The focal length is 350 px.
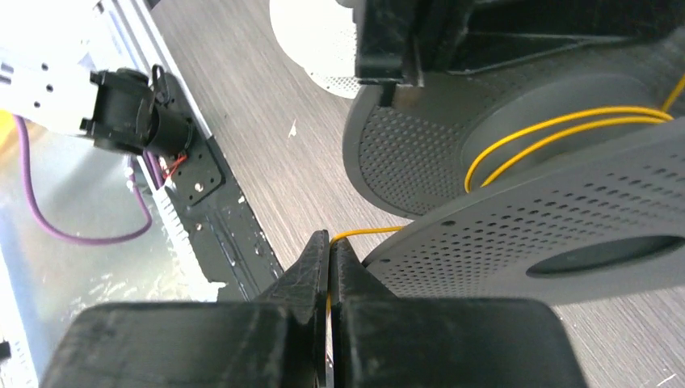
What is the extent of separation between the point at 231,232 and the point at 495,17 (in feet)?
1.343

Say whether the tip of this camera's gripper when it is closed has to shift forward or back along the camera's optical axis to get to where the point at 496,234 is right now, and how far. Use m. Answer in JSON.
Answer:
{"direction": "back", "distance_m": 0.041}

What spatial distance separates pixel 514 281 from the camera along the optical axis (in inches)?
5.61

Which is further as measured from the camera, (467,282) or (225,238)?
(225,238)

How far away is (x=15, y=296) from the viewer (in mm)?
593

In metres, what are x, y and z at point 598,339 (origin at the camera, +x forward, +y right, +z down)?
(0.310, 0.234, 0.127)

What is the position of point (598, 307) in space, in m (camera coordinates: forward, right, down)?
(0.312, 0.236, 0.099)

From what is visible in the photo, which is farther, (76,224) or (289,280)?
(76,224)

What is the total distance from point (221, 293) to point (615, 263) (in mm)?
414

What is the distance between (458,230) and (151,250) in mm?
496

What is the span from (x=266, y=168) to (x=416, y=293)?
33.4 cm

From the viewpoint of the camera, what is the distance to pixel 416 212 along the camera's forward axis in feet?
0.711

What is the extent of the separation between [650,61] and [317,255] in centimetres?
13.0

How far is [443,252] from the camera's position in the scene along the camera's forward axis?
0.389ft

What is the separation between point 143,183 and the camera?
0.512 meters

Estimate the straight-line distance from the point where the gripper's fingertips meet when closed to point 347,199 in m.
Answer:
0.256

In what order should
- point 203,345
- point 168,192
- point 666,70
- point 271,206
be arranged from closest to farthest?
point 203,345 → point 666,70 → point 271,206 → point 168,192

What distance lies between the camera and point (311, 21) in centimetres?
36.5

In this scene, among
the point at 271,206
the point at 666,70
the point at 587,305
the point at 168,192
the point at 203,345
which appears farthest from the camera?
the point at 168,192

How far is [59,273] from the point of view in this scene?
1.838 feet

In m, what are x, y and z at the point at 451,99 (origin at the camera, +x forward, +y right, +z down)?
(0.140, 0.046, -0.040)

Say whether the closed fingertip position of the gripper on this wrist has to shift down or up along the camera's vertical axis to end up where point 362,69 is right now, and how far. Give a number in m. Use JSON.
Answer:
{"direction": "up", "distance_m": 0.048}

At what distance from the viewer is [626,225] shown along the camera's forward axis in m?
0.106

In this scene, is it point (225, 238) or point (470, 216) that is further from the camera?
point (225, 238)

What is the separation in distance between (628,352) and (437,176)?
274mm

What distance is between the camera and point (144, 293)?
49.0 cm

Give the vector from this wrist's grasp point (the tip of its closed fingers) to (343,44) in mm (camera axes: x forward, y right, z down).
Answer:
(200, 9, -173)
